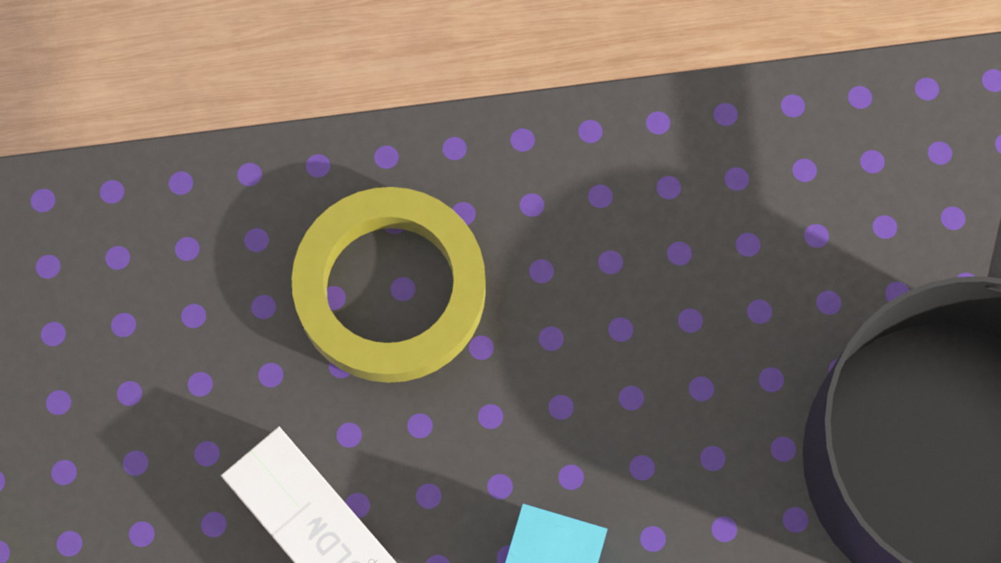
Question: Which sits closer to the camera, the spot at pixel (116,48) or the spot at pixel (35,221), in this frame?
Answer: The spot at pixel (35,221).

Question: What's the distance from my viewpoint to the spot at pixel (842,394), in centimeters? Roughly is fine. Write numbers in words.
Answer: One hundred thirteen centimetres.

Question: Please report the distance between the lens and the spot at pixel (888,414). Answer in centimeters. Roughly is fine. Write numbers in words.
Answer: One hundred twelve centimetres.

Question: For this image, determine the depth of the spot at pixel (289,459). Answer in centimeters. Roughly is fine. Write numbers in words.
Answer: One hundred eight centimetres.

Question: Please compute the straight-line distance between the spot at pixel (888,414) and the spot at pixel (116,48). Answer in centimeters. Roughly is fine. Write numbers in words.
Answer: One hundred twenty-three centimetres.

Question: How far back from the lens is the spot at pixel (451,373), in centimeters? Roughly is fine. Write numbers in words.
Answer: One hundred thirteen centimetres.

Question: What's the distance to the spot at pixel (104,538) from the camera position, in centimeters? Roughly is fine. Write numbers in words.
Answer: One hundred eleven centimetres.

